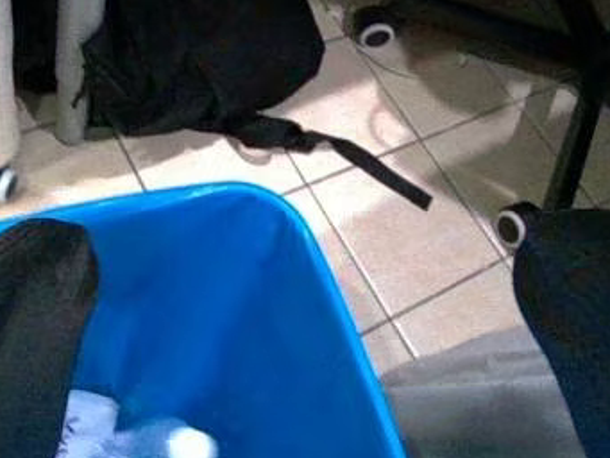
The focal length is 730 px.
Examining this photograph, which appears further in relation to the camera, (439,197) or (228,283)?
(439,197)

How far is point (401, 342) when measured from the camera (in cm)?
84.2

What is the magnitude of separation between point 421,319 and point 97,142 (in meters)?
0.423

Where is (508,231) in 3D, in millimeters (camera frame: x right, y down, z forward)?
(251, 2, 920)

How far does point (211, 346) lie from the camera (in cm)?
55.0

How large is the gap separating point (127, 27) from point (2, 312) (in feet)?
2.318

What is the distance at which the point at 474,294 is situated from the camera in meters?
0.886

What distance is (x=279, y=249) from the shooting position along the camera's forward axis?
0.457m

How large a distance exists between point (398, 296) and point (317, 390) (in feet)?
1.337

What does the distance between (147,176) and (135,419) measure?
30.6 cm

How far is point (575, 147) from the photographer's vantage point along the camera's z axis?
97.6 cm

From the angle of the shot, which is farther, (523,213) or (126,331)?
(523,213)

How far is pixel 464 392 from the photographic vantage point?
467mm

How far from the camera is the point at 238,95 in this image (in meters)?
0.818

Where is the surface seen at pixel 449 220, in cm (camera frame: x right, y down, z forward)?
(17.6, -1.1, 90.7)

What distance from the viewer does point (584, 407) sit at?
89mm

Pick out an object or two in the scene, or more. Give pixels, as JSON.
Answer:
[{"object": "clear plastic bottle", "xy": [152, 457]}]
